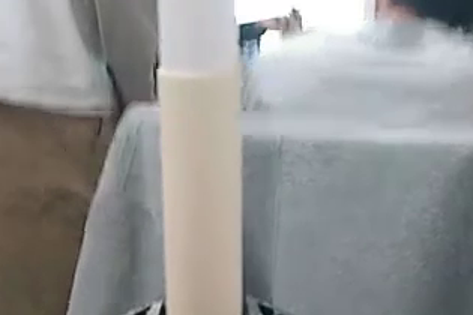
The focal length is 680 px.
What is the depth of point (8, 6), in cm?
82.8
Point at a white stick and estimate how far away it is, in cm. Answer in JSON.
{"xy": [200, 75], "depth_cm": 10.2}
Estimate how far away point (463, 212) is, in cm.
58.1
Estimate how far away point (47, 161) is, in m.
0.870
